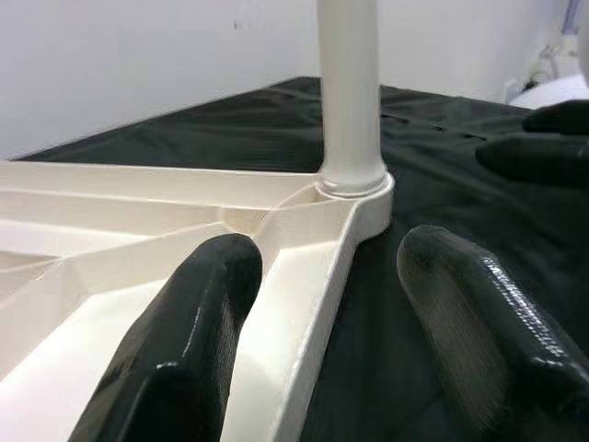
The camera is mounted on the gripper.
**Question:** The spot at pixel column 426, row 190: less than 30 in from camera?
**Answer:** yes

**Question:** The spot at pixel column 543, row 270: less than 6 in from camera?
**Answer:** no

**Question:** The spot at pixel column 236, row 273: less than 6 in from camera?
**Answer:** yes

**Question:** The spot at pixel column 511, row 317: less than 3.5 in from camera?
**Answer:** yes

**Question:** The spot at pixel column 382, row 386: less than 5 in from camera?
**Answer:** no

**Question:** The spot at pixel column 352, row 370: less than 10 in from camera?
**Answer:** yes

